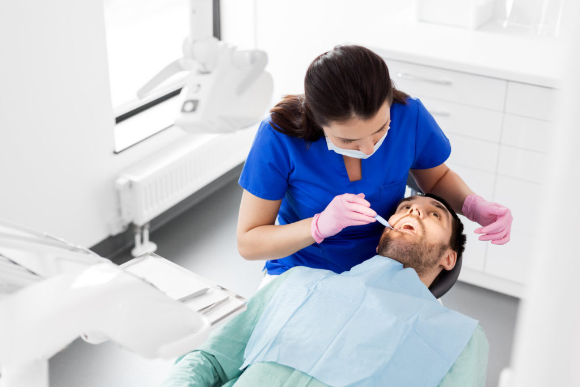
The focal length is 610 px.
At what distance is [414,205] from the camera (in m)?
1.74

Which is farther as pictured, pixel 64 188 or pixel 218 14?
pixel 218 14

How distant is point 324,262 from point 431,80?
103 cm

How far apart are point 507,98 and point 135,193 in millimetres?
1619

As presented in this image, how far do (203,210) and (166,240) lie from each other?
32 cm

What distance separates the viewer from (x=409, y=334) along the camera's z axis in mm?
1481

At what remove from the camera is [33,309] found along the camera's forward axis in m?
0.60

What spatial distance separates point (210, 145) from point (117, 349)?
1.15 meters

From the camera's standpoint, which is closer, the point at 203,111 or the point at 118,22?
the point at 203,111

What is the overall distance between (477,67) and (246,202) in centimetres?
118

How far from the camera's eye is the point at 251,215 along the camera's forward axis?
1692 millimetres

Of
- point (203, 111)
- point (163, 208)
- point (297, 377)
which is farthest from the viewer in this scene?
point (163, 208)

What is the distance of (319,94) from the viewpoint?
1.40 meters

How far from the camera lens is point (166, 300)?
72 centimetres

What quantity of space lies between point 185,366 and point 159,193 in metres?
1.48

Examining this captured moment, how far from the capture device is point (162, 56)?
3.24 metres

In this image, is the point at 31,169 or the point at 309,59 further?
the point at 309,59

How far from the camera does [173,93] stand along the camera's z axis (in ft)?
10.6

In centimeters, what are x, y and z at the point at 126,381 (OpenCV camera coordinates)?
(-61, 70, 227)

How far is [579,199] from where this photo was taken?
28cm

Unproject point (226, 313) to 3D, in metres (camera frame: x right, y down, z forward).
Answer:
(-0.11, 0.21, 1.07)

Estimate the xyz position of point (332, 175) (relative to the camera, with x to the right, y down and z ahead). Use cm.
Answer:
(12, -5, 169)

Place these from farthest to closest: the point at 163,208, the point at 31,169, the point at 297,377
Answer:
1. the point at 163,208
2. the point at 31,169
3. the point at 297,377
